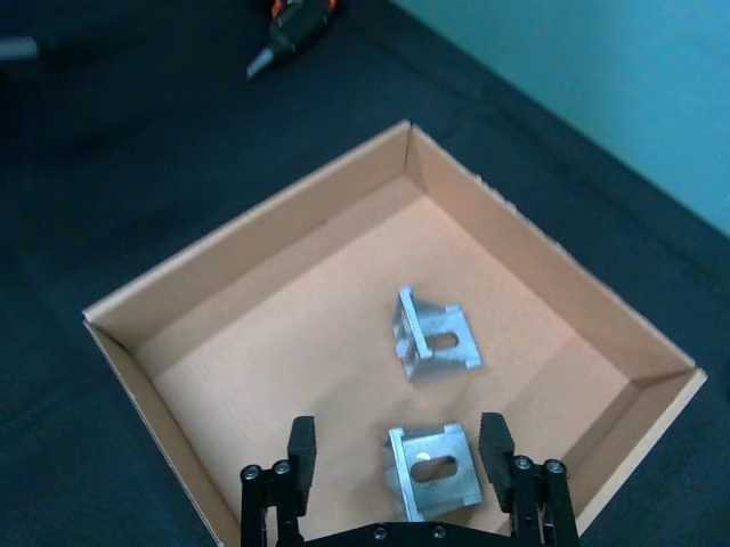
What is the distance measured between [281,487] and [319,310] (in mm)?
125

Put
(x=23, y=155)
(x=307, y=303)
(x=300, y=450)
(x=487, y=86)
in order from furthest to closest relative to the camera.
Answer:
(x=487, y=86)
(x=23, y=155)
(x=307, y=303)
(x=300, y=450)

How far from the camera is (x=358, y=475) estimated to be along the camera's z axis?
210mm

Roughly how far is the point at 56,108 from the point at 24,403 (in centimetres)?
20.8

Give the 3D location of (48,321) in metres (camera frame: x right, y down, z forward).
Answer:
(-0.169, 0.025, 0.238)

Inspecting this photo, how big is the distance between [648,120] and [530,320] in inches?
17.33

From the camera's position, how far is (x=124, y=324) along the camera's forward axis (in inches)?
8.43

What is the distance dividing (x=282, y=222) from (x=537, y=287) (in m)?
0.148

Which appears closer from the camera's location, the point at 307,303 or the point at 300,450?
the point at 300,450

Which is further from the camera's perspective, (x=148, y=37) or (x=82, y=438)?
(x=148, y=37)

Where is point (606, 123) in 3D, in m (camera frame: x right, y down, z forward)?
(0.319, -0.199, 0.587)

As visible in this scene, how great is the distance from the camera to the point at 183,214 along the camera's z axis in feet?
0.902

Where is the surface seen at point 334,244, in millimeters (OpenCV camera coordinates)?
(-17, -18, 268)

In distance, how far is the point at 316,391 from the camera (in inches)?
8.94

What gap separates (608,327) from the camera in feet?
0.758

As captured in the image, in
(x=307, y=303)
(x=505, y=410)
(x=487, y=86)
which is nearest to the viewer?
(x=505, y=410)

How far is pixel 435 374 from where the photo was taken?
23.2cm

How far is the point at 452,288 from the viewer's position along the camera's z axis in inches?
10.18

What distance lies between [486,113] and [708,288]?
182 millimetres

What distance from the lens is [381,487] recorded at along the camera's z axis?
208 millimetres

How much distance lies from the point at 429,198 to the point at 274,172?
0.102m

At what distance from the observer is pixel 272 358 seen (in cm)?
23.4

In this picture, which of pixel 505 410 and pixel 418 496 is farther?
pixel 505 410
